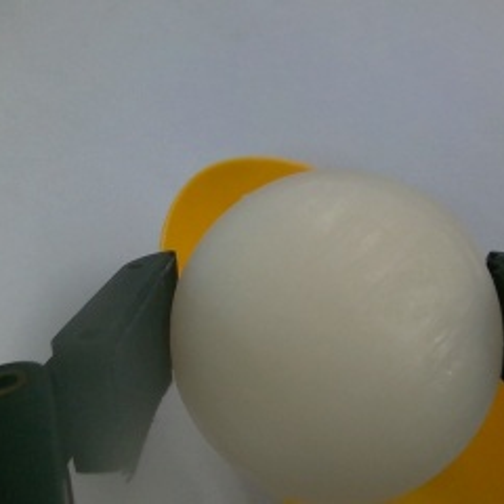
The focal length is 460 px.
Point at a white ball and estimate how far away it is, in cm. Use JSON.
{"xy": [337, 320], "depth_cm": 7.4}
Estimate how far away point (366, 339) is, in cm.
7.3
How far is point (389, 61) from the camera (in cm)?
23.6
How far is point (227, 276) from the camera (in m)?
0.079
